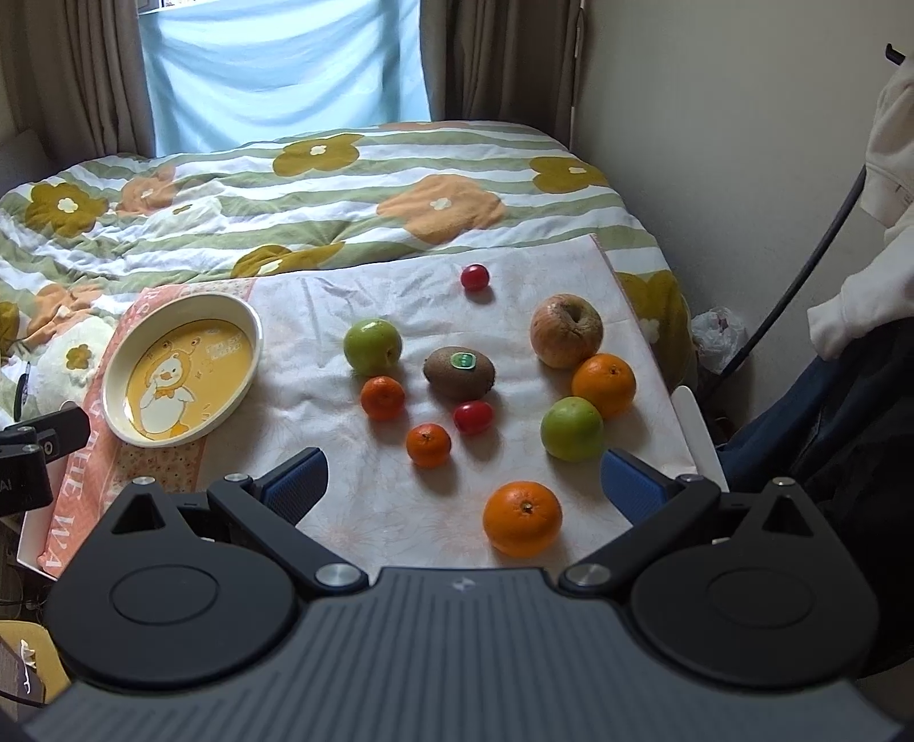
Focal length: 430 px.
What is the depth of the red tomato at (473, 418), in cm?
36.5
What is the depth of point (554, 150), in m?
1.198
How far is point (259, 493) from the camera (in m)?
0.090
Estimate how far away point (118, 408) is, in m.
0.332
